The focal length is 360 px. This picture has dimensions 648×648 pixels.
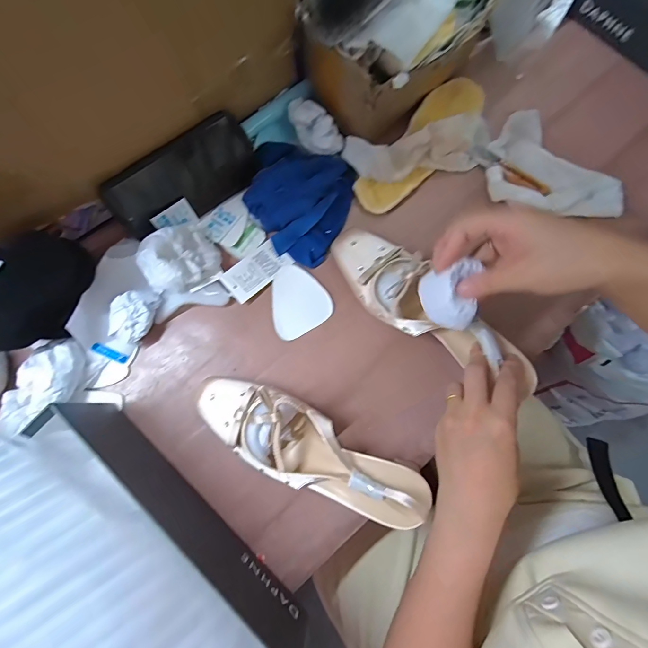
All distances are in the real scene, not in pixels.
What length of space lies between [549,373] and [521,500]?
0.36m

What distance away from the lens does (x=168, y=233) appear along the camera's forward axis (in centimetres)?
39.7

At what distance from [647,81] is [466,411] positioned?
501mm

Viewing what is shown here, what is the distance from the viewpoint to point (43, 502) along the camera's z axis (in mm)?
267

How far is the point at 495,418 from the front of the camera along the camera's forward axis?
0.28 meters

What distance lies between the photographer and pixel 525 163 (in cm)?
44.7

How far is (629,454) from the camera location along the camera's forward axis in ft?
3.29

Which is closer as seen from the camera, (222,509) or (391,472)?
(391,472)

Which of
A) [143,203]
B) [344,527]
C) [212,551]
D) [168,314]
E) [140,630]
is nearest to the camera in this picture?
[140,630]

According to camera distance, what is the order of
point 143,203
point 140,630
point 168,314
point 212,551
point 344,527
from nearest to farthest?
1. point 140,630
2. point 212,551
3. point 344,527
4. point 168,314
5. point 143,203

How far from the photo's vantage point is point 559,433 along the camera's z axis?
46.4cm

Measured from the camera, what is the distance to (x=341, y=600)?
0.43 m

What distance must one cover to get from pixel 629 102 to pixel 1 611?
0.74 meters

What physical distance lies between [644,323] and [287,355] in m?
0.33

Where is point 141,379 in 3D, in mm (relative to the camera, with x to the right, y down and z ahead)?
(-205, 62, 408)

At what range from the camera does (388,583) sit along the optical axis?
408 mm

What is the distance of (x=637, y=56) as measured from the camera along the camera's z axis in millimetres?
465

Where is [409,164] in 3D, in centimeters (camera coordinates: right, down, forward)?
(10.1, -18.7, 42.7)

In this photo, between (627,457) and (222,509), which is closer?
(222,509)

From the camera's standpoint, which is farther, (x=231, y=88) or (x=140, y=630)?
(x=231, y=88)

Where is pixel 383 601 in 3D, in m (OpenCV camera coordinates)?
(0.066, 0.310, 0.406)

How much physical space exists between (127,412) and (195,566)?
0.622 ft

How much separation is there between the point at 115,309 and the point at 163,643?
300 mm
